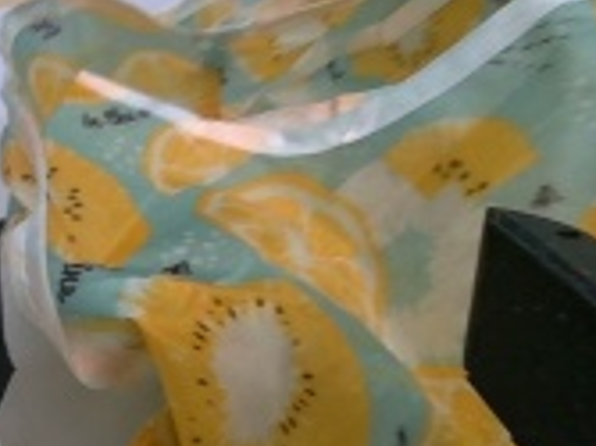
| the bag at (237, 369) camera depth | 10.6 cm |
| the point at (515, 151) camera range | 15.8 cm |
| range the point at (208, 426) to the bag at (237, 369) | 0.9 cm |
